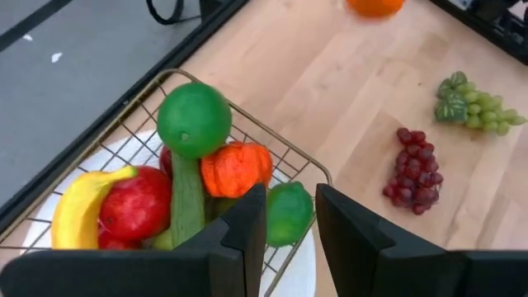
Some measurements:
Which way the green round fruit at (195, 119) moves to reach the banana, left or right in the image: left.
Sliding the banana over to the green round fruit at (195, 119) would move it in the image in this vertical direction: up.
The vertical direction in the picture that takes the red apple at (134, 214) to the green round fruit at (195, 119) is up.
